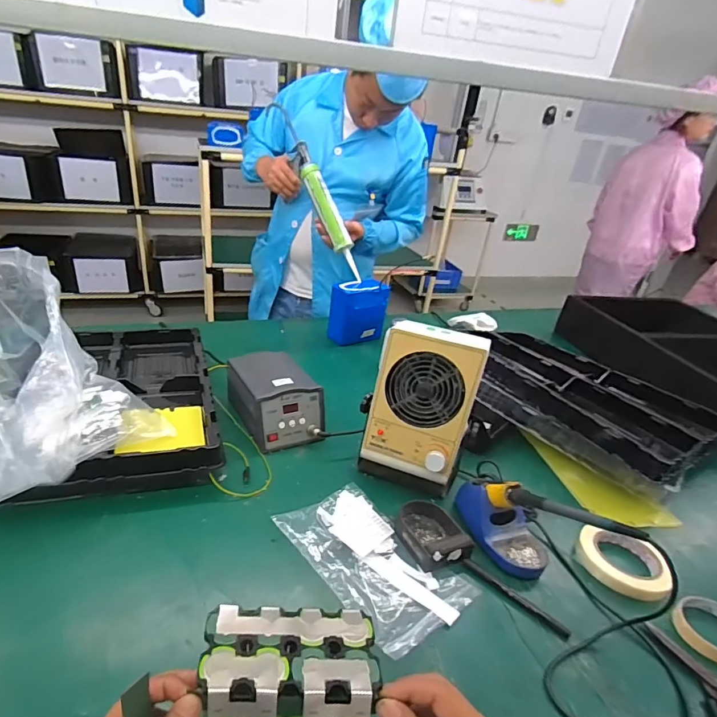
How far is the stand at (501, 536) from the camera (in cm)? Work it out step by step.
Opposite edges: (482, 482), (523, 580)
Actual span across the line of sight: about 15.1 cm
Apparent span = sqrt((523 - 482)^2 + (580 - 482)^2) = 106 px
Focal length: about 450 px
Distance from the camera = focal length * actual span / apparent span = 450 * 15.1 / 106 = 64.1 cm
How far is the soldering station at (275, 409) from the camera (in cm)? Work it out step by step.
Opposite edges: (275, 351), (275, 452)
Actual span across the line of sight: about 19.1 cm
Apparent span = 452 - 351 = 101 px
Distance from the camera = focal length * actual span / apparent span = 450 * 19.1 / 101 = 85.1 cm
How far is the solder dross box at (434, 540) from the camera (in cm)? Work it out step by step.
Opposite edges: (411, 501), (457, 563)
Actual span across the line of sight: about 11.0 cm
Apparent span = sqrt((457 - 411)^2 + (563 - 501)^2) = 77 px
Distance from the camera = focal length * actual span / apparent span = 450 * 11.0 / 77 = 64.3 cm
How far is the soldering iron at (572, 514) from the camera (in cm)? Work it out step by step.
Opposite edges: (508, 491), (646, 540)
Actual span across the line of sight: about 17.8 cm
Apparent span = sqrt((646 - 508)^2 + (540 - 491)^2) = 146 px
Distance from the camera = focal length * actual span / apparent span = 450 * 17.8 / 146 = 54.9 cm
